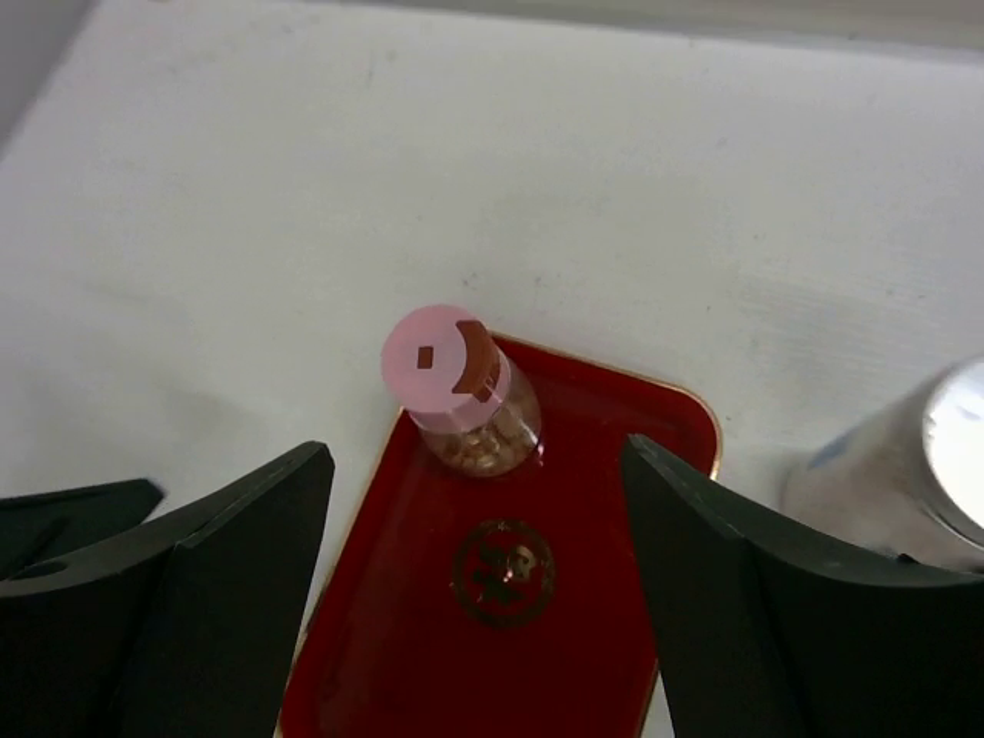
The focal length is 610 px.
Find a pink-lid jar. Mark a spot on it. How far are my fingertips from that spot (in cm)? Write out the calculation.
Where the fingertips would meet: pixel (474, 452), depth ≈ 14.9 cm
Pink-lid jar: pixel (472, 406), depth ≈ 23.8 cm
Ahead = object depth - fingertip depth = 23.8 - 14.9 = 8.9 cm
Right of the fingertips ≈ -0.4 cm
Down from the fingertips ≈ -0.7 cm
Straight-line distance = √(ahead² + right² + down²) = √(8.9² + (-0.4)² + (-0.7)²) = 8.9 cm
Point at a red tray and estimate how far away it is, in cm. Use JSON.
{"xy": [418, 646], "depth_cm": 30.9}
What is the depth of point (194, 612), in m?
0.084
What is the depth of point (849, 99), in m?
0.369
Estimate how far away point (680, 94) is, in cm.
39.1
